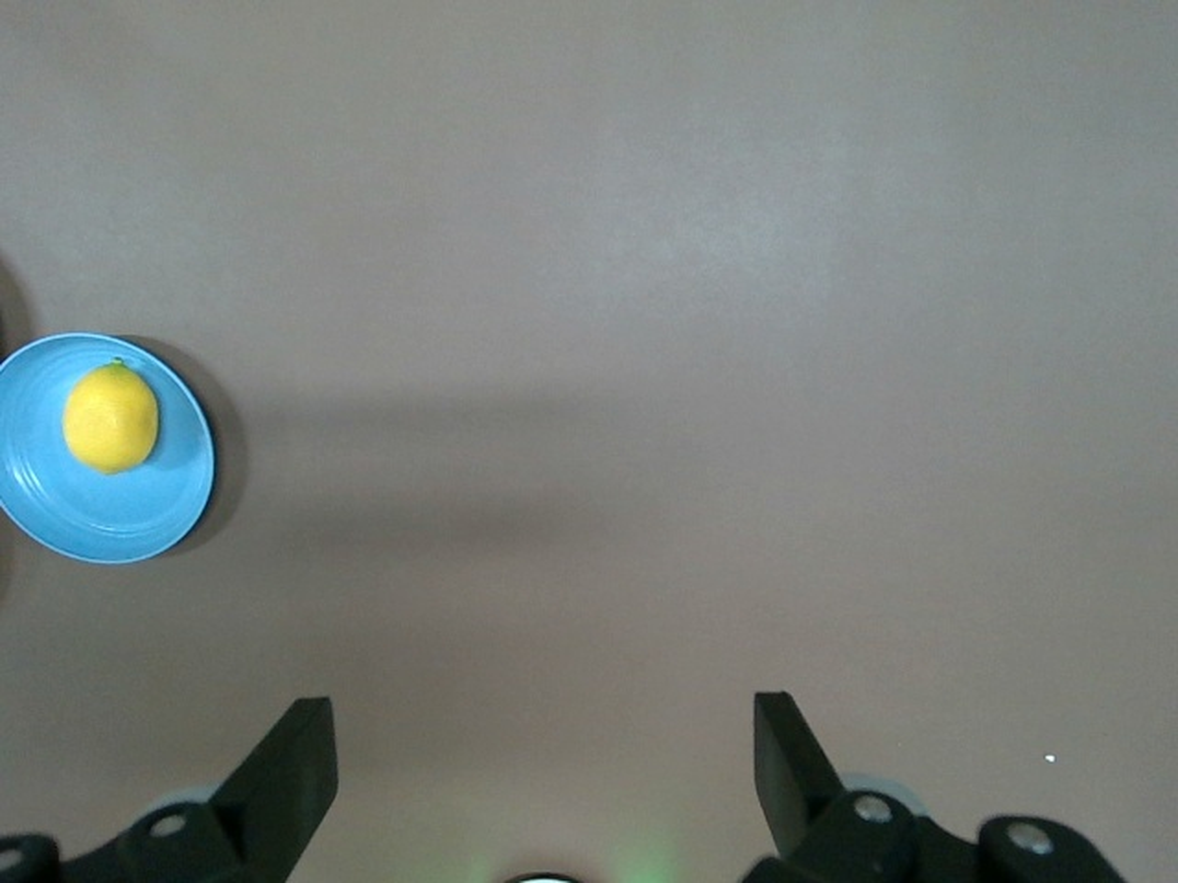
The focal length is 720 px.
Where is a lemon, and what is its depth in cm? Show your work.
Location: (113, 412)
Endpoints: (75, 456), (147, 384)
Size in the image = sqrt((147 - 75)^2 + (456 - 384)^2) = 102 px
Physical size: about 7.6 cm
Depth = focal length * physical size / size in the image = 720 * 7.6 / 102 = 53.6 cm
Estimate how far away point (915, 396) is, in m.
0.592
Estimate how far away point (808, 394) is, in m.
0.593
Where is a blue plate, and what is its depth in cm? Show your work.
Location: (92, 516)
Endpoints: (107, 337), (107, 561)
Size in the image = 561 - 337 = 224 px
Physical size: about 19.4 cm
Depth = focal length * physical size / size in the image = 720 * 19.4 / 224 = 62.4 cm
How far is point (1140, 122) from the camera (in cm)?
54.7
